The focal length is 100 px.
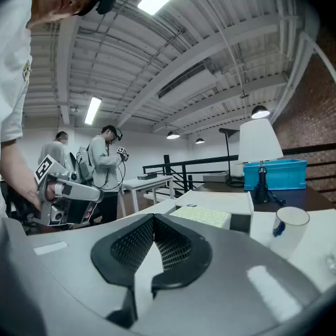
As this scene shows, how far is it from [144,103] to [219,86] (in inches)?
92.57

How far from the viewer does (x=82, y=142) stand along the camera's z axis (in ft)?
8.504

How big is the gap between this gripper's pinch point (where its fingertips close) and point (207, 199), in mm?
300

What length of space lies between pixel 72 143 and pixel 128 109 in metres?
2.179

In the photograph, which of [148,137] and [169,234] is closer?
[169,234]

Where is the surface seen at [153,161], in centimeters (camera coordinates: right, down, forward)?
(-65.5, -30.9, 437.3)

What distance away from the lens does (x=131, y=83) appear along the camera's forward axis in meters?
1.801

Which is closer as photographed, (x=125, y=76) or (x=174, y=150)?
(x=125, y=76)

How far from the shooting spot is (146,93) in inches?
78.86

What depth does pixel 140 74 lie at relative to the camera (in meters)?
1.613

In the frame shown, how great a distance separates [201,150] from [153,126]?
9.207 ft

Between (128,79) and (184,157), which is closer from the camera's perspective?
(128,79)

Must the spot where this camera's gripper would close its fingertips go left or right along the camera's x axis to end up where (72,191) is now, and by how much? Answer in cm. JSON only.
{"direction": "left", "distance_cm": 14.2}

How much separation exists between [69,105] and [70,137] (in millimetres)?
1056

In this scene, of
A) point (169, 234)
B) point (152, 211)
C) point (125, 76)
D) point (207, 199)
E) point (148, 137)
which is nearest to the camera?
point (169, 234)

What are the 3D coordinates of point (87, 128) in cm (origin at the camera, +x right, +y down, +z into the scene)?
(-284.8, -144.8, 271.4)

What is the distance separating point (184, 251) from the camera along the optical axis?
0.065 metres

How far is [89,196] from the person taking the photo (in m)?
0.134

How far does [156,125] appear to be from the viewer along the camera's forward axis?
4.356 m

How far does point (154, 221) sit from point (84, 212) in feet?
0.600

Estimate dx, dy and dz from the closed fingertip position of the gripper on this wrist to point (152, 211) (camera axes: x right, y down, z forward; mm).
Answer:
(-46, 154, 333)

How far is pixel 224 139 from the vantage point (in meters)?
4.589

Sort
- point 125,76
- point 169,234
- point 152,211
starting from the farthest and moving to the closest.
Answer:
1. point 125,76
2. point 152,211
3. point 169,234

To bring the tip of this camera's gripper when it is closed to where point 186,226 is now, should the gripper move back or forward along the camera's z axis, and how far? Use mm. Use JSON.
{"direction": "back", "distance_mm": 23}

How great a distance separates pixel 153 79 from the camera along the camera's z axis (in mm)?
1790

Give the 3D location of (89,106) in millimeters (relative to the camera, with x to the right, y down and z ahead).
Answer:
(-1556, -1269, 1436)

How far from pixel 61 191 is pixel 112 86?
2.816m
